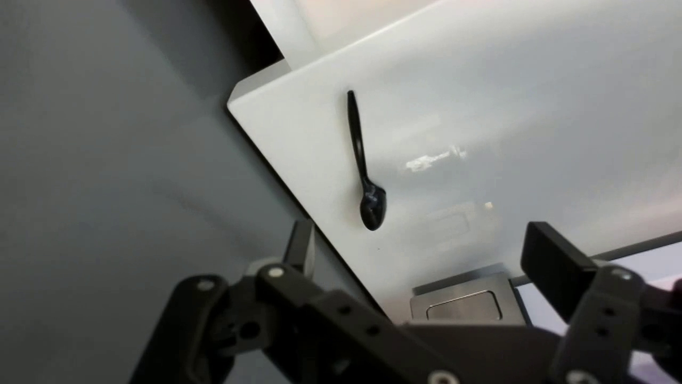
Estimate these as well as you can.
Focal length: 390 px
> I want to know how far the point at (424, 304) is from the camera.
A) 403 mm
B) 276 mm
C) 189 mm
A
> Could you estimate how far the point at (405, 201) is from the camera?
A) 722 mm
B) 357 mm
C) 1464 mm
B
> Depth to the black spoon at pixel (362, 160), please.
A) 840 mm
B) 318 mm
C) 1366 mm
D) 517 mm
B
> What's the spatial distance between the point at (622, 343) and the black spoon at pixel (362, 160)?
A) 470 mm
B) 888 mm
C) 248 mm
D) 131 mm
C
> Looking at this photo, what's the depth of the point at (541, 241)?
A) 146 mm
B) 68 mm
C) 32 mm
A
